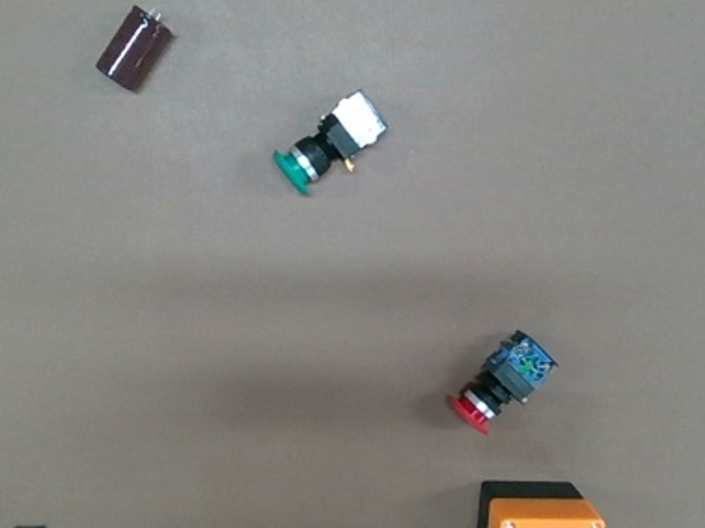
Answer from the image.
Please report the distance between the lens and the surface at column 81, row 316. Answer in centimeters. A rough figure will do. 54 cm
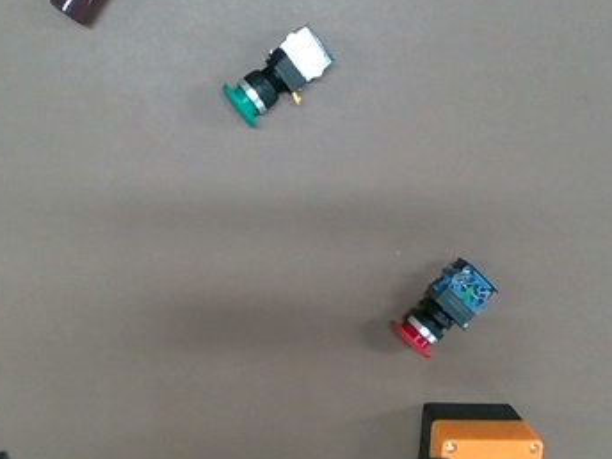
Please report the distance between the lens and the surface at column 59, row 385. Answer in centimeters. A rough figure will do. 56 cm
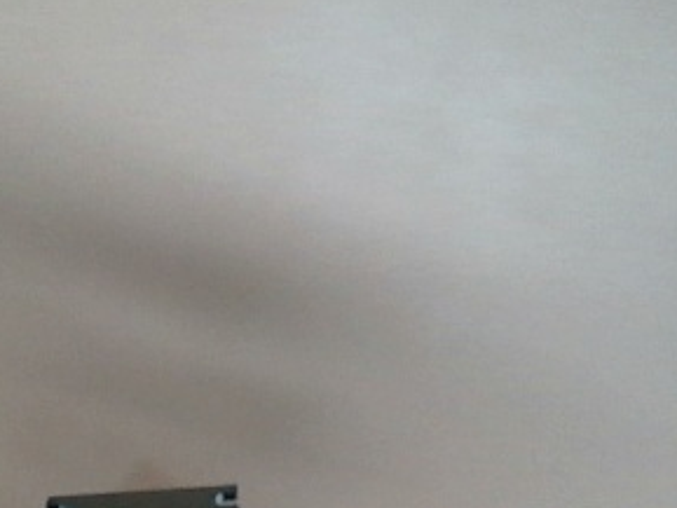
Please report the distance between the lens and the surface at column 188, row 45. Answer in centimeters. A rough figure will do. 39 cm
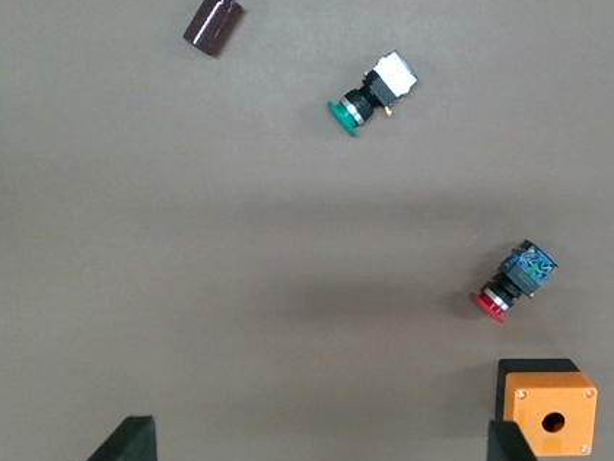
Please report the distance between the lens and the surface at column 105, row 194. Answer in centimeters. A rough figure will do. 56 cm
